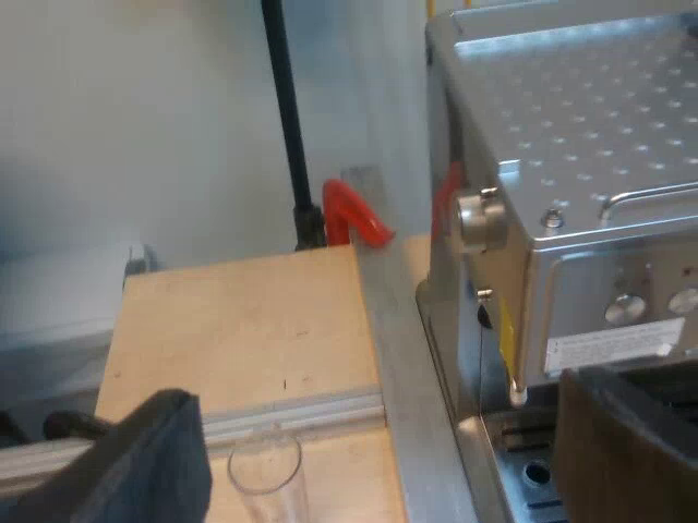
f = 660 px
Operator: What is the direct line distance between the espresso machine at (566, 153) and the red clamp at (354, 213) in centimetres?
Robot: 44 cm
Operator: Depth reading at point (144, 84) in centimetres?
Robot: 119 cm
Operator: So how far away from us is the espresso machine at (566, 153) in this picture in centimetres?
Robot: 32 cm
Operator: Compared with point (220, 223), is the red clamp at (354, 213) closer to the camera? Answer yes or no.
Robot: yes
